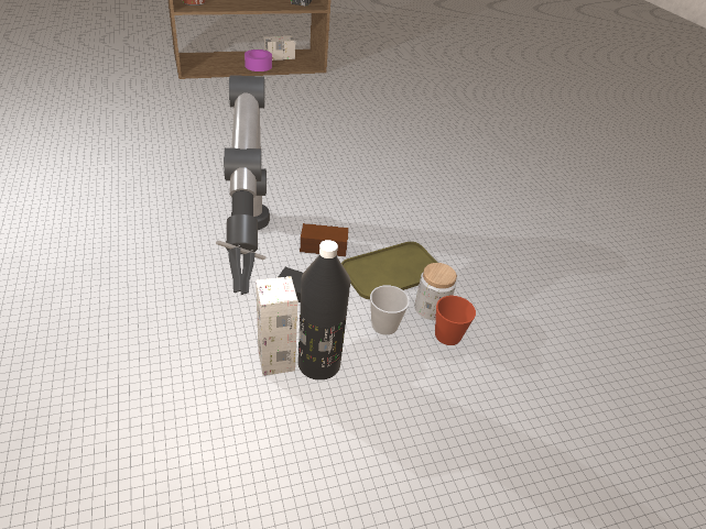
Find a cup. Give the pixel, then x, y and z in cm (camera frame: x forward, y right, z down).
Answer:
[388, 302], at (123.3, 7.8, 8.6)

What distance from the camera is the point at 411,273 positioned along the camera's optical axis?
1.371 meters

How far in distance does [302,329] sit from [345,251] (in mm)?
393

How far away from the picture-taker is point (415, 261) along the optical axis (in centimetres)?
140.8

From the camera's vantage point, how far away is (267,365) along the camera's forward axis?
3.541 feet

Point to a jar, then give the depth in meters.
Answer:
[434,288], 1.195 meters

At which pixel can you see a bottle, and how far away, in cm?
[323,313], 97.9 cm

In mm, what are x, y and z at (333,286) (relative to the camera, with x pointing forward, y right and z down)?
(950, -35, 38)

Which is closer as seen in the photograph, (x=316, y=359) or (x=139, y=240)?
(x=316, y=359)

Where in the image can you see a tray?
(388, 267)

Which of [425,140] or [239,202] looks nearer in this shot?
[239,202]

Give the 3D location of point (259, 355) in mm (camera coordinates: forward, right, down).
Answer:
(1126, -192, 187)

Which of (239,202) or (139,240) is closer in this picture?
(239,202)

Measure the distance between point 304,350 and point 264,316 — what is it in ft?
0.405

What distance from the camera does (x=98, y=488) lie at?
35.23 inches

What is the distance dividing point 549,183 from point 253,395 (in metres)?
1.186

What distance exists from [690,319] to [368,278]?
2.533 ft

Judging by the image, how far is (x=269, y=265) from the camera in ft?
4.425

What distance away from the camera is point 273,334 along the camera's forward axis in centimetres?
102.6

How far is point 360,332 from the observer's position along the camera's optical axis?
121.0 cm

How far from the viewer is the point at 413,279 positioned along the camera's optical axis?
1353 millimetres
